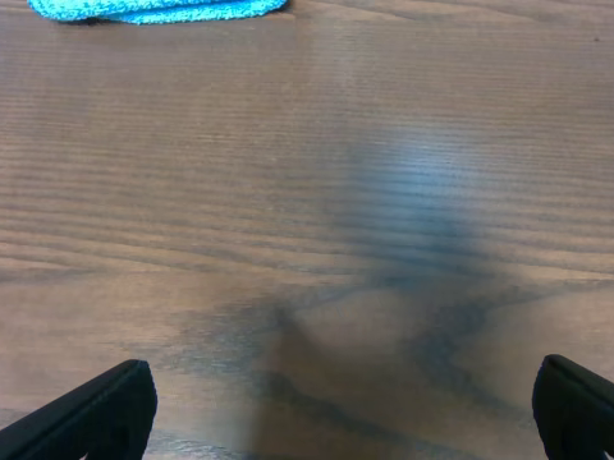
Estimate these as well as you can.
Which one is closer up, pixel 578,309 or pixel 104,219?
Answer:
pixel 578,309
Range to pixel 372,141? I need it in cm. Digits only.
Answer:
22.9
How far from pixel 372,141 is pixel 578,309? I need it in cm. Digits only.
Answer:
13.2
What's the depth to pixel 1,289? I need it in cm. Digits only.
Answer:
20.7
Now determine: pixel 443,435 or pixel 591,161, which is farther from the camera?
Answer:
pixel 591,161
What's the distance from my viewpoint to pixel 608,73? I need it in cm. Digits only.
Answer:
23.9
